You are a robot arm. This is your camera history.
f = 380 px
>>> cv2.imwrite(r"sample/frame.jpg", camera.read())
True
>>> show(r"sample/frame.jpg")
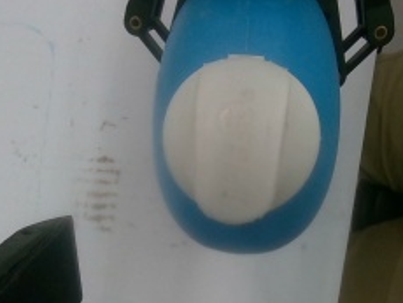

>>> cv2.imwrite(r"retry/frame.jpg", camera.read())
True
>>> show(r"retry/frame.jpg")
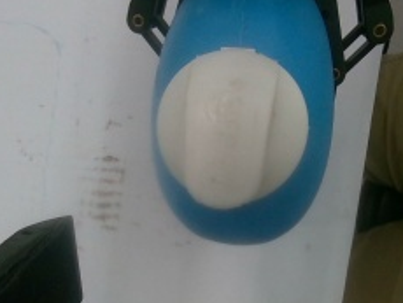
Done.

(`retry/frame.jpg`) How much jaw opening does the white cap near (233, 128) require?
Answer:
31 mm
